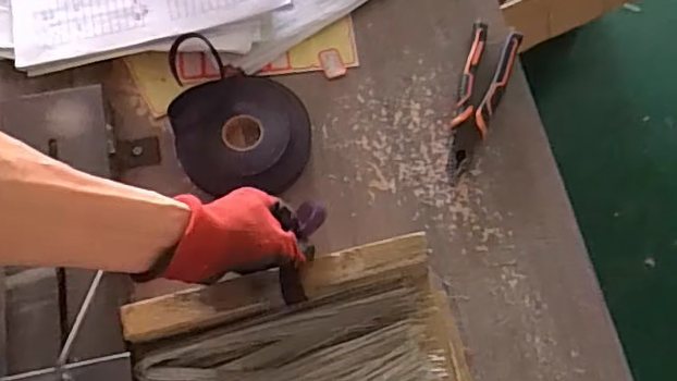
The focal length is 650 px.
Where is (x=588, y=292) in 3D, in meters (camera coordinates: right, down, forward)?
(0.244, 0.099, 0.638)

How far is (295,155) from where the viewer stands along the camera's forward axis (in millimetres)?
688

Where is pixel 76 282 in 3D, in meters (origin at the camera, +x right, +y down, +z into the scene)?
(-0.232, 0.082, 0.580)

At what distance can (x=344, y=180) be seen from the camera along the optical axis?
680mm

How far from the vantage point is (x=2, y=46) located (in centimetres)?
70.3

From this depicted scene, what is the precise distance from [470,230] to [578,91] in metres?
0.967

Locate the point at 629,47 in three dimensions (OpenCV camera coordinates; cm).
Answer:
(66.7, -32.8, 149.7)

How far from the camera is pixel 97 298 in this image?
58.3 centimetres

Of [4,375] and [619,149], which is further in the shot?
[619,149]

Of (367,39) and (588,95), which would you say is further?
(588,95)

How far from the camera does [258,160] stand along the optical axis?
67.4cm

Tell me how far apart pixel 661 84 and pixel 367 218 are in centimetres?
109.5

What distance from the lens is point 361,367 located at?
0.570 m

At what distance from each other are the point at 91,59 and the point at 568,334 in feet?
1.838

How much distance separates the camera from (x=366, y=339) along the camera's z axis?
1.903 ft

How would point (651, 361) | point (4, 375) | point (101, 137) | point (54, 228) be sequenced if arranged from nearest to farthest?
1. point (54, 228)
2. point (4, 375)
3. point (101, 137)
4. point (651, 361)

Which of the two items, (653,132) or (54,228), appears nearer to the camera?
(54,228)

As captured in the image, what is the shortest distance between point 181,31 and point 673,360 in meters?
1.082

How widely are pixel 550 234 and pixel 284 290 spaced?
27.6 cm

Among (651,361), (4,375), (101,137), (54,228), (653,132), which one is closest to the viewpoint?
(54,228)

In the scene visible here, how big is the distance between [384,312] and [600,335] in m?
0.210

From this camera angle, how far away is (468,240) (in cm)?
65.7

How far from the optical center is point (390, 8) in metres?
0.752
